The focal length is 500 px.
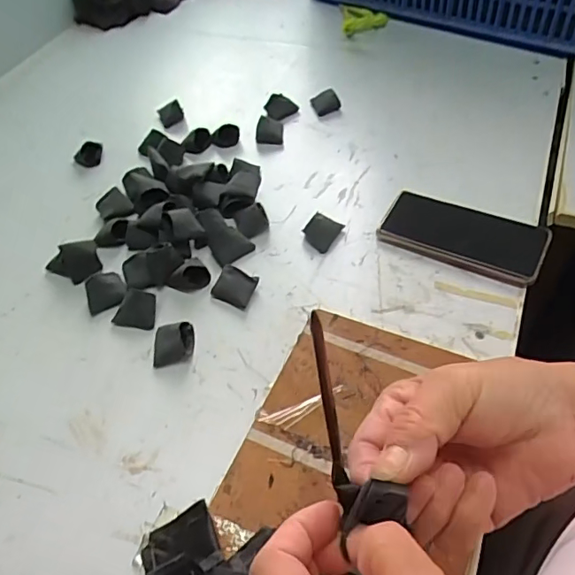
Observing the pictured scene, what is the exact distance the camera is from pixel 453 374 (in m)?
0.22

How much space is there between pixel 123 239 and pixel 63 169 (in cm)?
20.3

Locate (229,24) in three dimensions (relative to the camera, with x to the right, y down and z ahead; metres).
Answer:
(-0.100, -0.454, 0.863)

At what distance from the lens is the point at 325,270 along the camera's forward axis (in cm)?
52.1

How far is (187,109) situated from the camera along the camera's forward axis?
2.373ft

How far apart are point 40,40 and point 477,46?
2.978 ft

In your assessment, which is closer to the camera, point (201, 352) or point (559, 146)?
point (201, 352)

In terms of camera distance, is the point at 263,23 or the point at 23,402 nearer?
the point at 23,402

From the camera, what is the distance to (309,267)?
528 millimetres

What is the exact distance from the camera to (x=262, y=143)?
668 mm

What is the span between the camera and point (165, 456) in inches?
16.24

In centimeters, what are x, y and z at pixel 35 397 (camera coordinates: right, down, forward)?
(-23.0, 10.1, 45.7)

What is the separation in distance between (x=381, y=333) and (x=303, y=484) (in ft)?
0.49

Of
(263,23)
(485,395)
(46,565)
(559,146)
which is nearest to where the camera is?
(485,395)

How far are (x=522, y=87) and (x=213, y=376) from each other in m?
0.59

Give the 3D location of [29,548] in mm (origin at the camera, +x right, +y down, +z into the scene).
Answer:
(-192, 194, 372)

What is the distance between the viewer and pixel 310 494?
36.9cm

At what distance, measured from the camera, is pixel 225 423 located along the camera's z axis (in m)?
0.43

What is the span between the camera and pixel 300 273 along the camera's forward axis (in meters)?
0.52

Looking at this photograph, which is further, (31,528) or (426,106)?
(426,106)

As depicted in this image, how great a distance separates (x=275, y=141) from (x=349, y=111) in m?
0.11

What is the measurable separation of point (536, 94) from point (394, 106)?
198 millimetres

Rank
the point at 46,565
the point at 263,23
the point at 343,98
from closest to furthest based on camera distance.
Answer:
1. the point at 46,565
2. the point at 343,98
3. the point at 263,23
